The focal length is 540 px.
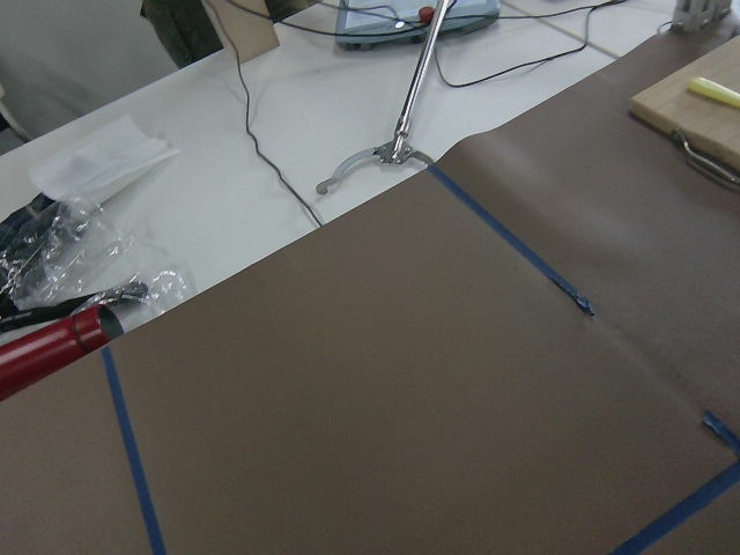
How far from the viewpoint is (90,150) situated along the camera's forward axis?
79.3cm

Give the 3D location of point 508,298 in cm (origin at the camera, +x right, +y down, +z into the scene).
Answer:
(11.6, 1.5, 45.4)

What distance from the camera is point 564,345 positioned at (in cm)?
42.5

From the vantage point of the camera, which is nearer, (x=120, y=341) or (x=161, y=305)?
(x=120, y=341)

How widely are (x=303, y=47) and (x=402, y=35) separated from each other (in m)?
0.162

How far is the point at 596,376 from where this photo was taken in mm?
409

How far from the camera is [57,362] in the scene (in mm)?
516

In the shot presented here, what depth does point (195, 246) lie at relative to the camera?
2.165 ft

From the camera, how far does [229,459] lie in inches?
16.63

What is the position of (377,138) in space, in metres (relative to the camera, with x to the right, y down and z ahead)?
(0.009, -0.189, 0.715)

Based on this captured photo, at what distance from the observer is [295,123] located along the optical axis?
2.495 ft

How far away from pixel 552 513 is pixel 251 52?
0.785 metres

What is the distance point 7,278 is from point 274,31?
1.744 feet

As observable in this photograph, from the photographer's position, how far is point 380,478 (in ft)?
1.303

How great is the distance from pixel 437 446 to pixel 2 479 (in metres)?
0.362

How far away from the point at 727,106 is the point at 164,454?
1.980ft

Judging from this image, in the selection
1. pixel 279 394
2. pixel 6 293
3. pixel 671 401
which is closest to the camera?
pixel 671 401

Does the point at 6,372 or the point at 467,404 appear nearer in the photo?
the point at 467,404

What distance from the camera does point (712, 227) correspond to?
0.456 m

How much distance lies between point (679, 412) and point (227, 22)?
0.789 metres

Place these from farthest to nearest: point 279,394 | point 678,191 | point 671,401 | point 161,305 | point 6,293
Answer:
point 6,293 → point 161,305 → point 678,191 → point 279,394 → point 671,401

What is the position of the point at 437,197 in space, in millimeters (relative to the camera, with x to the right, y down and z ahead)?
(65, -81, 520)

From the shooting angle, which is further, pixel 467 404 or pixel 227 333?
pixel 227 333
